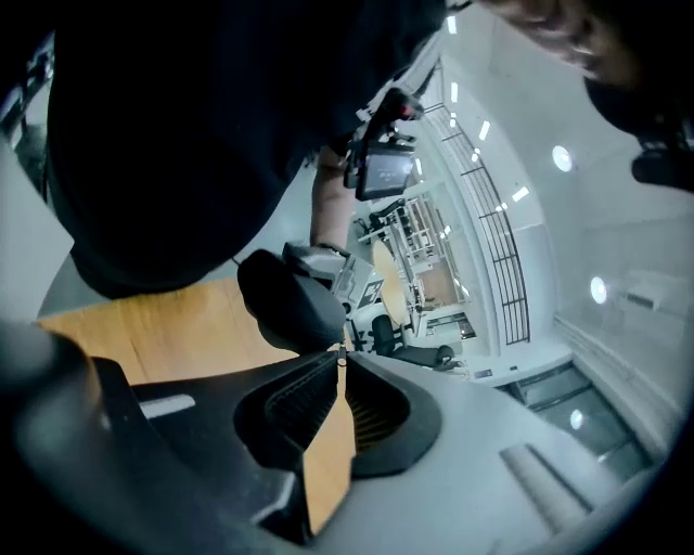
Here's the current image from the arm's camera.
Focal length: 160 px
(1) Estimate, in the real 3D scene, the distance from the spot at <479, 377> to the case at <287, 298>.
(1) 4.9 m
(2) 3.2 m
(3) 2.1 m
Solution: (1) 4.9 m
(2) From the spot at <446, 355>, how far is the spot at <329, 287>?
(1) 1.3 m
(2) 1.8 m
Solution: (2) 1.8 m
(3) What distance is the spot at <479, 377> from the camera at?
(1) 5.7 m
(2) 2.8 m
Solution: (2) 2.8 m
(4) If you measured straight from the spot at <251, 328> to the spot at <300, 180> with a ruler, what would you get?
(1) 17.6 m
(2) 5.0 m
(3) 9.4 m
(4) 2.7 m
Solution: (4) 2.7 m
